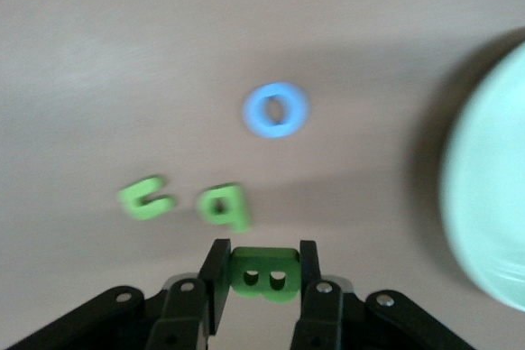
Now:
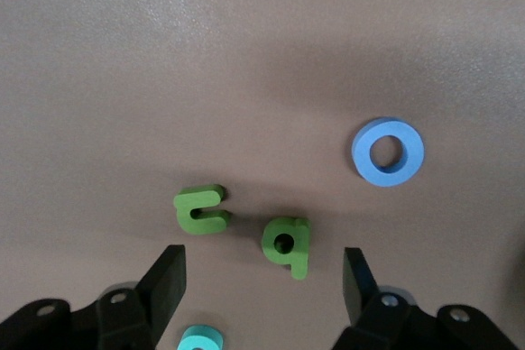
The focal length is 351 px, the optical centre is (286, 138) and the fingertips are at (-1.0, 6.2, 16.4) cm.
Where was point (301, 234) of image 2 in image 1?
[231, 194]
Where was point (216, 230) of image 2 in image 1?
[162, 210]
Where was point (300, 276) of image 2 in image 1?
[242, 229]
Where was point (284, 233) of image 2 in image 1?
[217, 197]
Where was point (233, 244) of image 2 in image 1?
[179, 218]
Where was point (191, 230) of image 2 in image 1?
[140, 216]
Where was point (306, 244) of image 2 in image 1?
[237, 202]
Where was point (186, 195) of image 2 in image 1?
[127, 189]
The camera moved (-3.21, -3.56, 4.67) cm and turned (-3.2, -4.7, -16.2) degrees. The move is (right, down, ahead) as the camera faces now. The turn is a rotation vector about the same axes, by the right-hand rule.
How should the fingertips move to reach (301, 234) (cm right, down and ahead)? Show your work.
Match in image 1: (231, 194)
Lens distortion: small
Corrected for the turn = (231, 194) rotated by (3.2, 4.7, 16.2) degrees = (250, 161)
Disparity in y = 161 - 234 = -73 px
Pixels from centre = 161 - 138 = 23 px
Depth = (focal length · move down - pixels from centre · move ahead) / disparity = (351 · (-3.56) - 23 · 4.67) / (-73) = (-1249.56 - 107.41) / (-73) = -1356.97 / (-73) = 18.6 cm
Right of the camera = (x - centre x) · depth / focal length = (301 - 286) · 18.6 / 351 = 0.8 cm
Down from the camera = (y - centre y) · depth / focal length = (234 - 138) · 18.6 / 351 = 5.1 cm
From the fingertips = (right, down, depth) - fingertips = (0.8, 5.1, 18.6) - (-1.0, 6.2, 16.4) = (1.8, -1.1, 2.2) cm
Between the fingers? no
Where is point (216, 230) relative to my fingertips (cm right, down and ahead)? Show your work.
Match in image 1: (162, 210)
Lens distortion: small
Corrected for the turn = (162, 210) rotated by (3.2, 4.7, 16.2) degrees = (182, 156)
Disparity in y = 156 - 230 = -74 px
Pixels from centre = 156 - 138 = 18 px
Depth = (focal length · move down - pixels from centre · move ahead) / disparity = (351 · (-3.56) - 18 · 4.67) / (-74) = (-1249.56 - 84.06) / (-74) = -1333.62 / (-74) = 18.0 cm
Right of the camera = (x - centre x) · depth / focal length = (216 - 286) · 18.0 / 351 = -3.6 cm
Down from the camera = (y - centre y) · depth / focal length = (230 - 138) · 18.0 / 351 = 4.7 cm
From the fingertips = (right, down, depth) - fingertips = (-3.6, 4.7, 18.0) - (-1.0, 6.2, 16.4) = (-2.6, -1.5, 1.6) cm
Between the fingers? no
